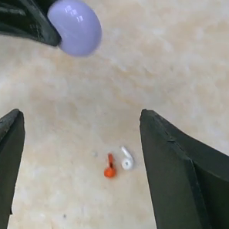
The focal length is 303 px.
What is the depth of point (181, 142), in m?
0.099
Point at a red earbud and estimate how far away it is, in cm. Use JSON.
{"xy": [110, 168], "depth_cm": 40.7}
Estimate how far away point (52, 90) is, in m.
0.483
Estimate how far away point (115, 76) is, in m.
0.478
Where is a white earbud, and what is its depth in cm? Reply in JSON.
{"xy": [126, 159], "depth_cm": 41.0}
